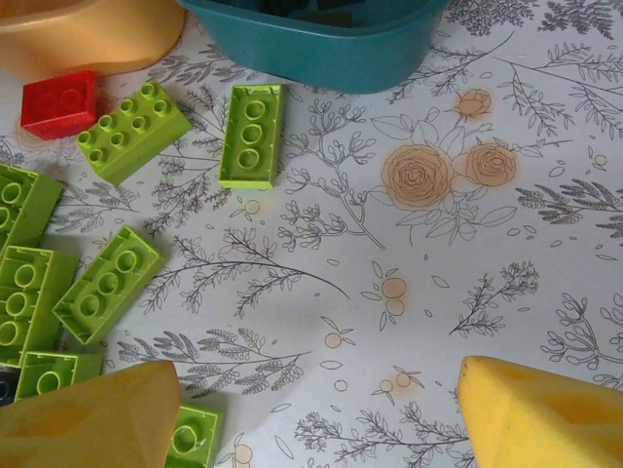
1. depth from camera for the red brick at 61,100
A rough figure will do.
Approx. 10 in.
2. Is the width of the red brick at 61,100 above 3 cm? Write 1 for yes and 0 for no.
1
